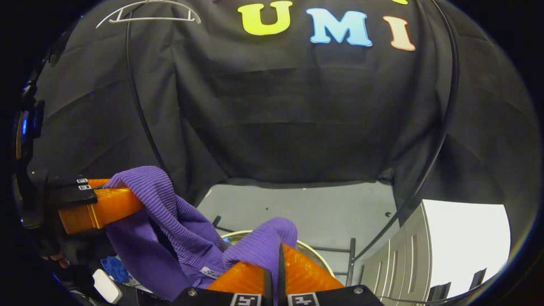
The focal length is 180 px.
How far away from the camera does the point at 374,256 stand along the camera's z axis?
1.771 ft

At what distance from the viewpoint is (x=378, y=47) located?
65.6 centimetres

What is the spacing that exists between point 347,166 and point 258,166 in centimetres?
62.4

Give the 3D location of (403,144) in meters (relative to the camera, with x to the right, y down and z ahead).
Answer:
(0.870, -0.077, 0.953)

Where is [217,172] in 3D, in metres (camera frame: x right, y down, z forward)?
(-0.431, 0.170, 1.371)

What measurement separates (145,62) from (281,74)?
80.9 centimetres

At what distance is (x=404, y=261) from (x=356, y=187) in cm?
94.6

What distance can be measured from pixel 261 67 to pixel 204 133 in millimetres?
605

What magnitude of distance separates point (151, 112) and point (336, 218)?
1.352 m

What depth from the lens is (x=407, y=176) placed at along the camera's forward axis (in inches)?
37.69

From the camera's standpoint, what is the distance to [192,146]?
1.191 meters

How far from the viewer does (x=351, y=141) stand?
3.383ft

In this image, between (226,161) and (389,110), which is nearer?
(389,110)

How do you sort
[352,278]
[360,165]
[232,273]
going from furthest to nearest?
[360,165] > [352,278] > [232,273]

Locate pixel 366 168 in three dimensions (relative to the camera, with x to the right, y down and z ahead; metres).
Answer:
(0.681, 0.121, 1.153)

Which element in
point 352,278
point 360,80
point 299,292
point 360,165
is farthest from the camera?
point 360,165

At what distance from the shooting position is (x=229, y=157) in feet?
4.056

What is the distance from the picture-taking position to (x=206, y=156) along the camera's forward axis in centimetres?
129.6

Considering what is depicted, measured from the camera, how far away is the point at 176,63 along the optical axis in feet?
2.841

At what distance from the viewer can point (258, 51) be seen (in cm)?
77.8

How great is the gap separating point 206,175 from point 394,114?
1.402 metres

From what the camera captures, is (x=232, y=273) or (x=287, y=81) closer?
(x=232, y=273)

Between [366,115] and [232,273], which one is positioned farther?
[366,115]
